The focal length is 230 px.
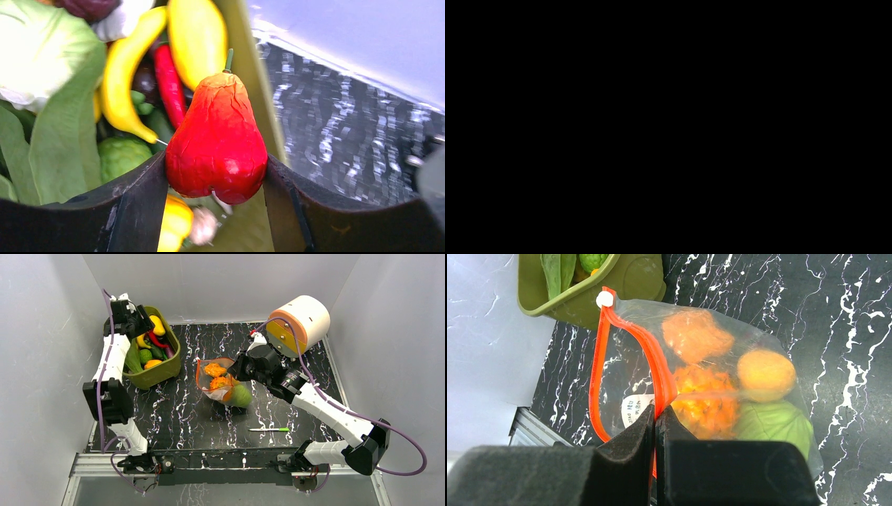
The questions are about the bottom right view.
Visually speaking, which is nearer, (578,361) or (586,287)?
(586,287)

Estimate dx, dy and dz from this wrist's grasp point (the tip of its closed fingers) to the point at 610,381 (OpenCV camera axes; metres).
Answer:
(-0.058, -0.018, 0.104)

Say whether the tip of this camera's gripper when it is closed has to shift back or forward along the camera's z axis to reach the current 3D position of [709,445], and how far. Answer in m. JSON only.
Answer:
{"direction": "back", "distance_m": 0.115}

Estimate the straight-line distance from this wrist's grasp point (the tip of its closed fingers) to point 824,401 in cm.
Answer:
28.2

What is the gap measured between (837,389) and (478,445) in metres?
0.851

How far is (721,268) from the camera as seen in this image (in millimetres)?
421

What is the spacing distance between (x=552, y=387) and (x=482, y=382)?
6.75 inches

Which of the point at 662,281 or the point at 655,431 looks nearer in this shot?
the point at 655,431

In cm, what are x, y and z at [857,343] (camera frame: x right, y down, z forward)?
(25.7, -5.3, 30.7)

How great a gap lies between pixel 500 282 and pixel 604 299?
0.506 m

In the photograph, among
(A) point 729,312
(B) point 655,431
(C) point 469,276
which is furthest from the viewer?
(C) point 469,276

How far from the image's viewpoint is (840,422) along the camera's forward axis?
30.6 centimetres

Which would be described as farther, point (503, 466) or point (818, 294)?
point (818, 294)

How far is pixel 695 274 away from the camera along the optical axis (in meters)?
0.447

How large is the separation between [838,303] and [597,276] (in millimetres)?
353

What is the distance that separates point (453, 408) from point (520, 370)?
0.175 m

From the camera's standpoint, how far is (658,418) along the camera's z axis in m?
0.127

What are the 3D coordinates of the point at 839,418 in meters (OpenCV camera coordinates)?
(0.231, 0.049, 0.307)

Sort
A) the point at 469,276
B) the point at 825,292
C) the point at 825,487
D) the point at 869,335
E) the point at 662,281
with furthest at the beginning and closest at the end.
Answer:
the point at 469,276, the point at 662,281, the point at 825,292, the point at 869,335, the point at 825,487

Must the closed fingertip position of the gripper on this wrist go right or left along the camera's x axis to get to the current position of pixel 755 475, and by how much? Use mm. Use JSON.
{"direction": "right", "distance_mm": 20}

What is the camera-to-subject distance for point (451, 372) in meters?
0.533

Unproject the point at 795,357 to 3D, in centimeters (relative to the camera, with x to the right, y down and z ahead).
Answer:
(19.1, -3.7, 34.3)

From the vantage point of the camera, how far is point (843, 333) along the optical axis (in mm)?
317

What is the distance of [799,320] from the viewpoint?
13.63 inches

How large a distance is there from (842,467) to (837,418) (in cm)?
6.3

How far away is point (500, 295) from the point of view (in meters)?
0.562

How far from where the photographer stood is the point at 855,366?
305mm
